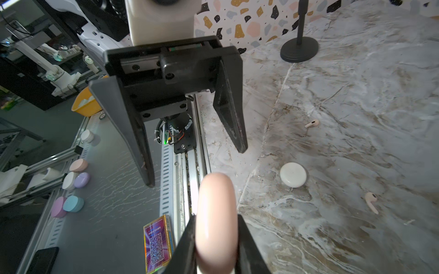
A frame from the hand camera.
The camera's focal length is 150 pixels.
Let me know the depth of the pink earbud located at (369, 197). [centimetres] No need to be exact. Just the number. Answer: 27
Let me know the depth of the counter located at (356, 95). [centimetres] No need to be exact. Just the number. Answer: 38
Let me know the depth of the shut pink case located at (216, 220). [centimetres] No need to be exact. Just the number. Answer: 7
Let me know the depth of point (197, 87). [centimetres] No need to be exact. Just the number. Answer: 17
